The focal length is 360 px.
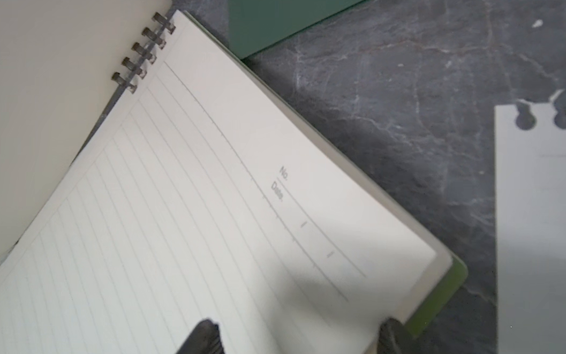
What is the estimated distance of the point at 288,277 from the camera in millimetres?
125

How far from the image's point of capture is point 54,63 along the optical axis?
169 millimetres

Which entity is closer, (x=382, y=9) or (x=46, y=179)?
(x=382, y=9)

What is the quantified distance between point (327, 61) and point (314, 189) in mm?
53

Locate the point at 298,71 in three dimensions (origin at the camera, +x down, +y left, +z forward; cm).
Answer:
(-4.3, -0.7, 15.2)

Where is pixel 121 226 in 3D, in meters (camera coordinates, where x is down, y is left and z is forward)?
(0.020, 0.075, 0.176)

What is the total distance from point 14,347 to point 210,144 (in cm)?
14.7

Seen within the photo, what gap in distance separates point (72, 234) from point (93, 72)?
7.9 centimetres

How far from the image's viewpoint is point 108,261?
0.175 m

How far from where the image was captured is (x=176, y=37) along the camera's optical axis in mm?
185

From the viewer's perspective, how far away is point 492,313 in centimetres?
10.0

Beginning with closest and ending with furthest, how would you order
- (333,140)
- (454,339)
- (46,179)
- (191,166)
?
(454,339) → (333,140) → (191,166) → (46,179)

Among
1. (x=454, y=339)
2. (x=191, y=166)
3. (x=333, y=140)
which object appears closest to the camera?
(x=454, y=339)

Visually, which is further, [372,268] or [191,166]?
[191,166]

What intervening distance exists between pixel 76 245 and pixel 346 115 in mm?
150

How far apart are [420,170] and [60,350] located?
176 millimetres

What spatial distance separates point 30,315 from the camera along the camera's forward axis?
0.199 meters

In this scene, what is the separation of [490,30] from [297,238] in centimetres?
9.3

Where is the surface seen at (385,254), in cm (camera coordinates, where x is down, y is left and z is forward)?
(2.1, -3.1, 11.0)

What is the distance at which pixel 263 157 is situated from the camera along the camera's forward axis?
0.462 ft

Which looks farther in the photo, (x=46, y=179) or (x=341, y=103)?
(x=46, y=179)

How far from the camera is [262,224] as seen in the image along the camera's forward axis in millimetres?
134

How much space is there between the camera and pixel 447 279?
105mm
